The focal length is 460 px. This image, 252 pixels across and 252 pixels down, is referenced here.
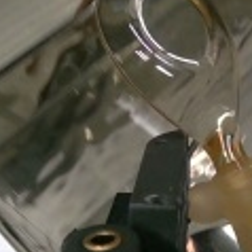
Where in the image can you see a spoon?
(172, 47)

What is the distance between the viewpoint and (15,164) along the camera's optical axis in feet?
0.551

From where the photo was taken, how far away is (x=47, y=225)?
0.726 feet

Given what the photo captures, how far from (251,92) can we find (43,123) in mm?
118

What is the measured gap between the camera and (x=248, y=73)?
0.794 feet

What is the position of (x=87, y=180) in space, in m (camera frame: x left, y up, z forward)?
(0.018, -0.027, 0.229)

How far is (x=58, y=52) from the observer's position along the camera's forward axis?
185 mm

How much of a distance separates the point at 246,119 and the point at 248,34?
4.2 centimetres

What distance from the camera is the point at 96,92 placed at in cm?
17.8

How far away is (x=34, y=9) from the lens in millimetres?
308

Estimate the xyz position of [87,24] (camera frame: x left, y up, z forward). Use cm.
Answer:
(1.4, 4.0, 18.6)

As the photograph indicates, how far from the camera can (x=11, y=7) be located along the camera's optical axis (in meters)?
0.314

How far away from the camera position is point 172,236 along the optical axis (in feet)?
0.238
